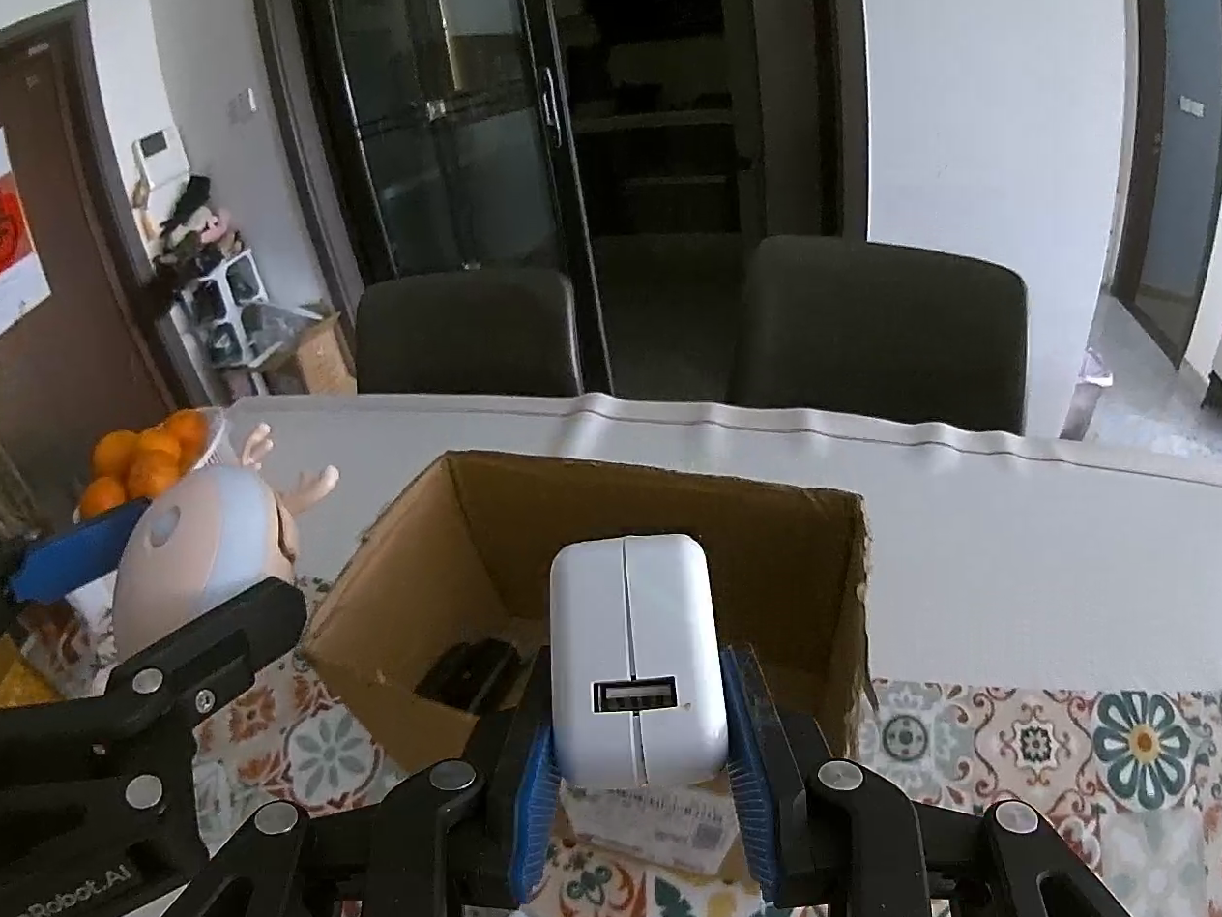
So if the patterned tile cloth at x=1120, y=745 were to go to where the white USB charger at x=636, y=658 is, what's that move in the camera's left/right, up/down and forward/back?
left by 315 mm / up by 131 mm / back by 182 mm

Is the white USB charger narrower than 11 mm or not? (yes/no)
no

